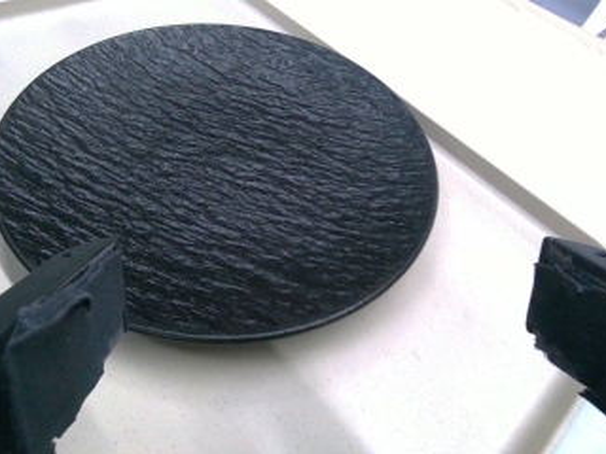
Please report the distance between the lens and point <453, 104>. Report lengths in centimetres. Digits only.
29.3
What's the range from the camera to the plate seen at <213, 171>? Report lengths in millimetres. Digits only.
203
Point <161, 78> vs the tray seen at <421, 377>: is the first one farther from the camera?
yep
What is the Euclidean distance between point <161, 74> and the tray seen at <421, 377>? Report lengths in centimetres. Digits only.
20.6
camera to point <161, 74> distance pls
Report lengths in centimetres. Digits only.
23.1
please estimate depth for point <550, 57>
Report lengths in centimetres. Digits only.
35.9
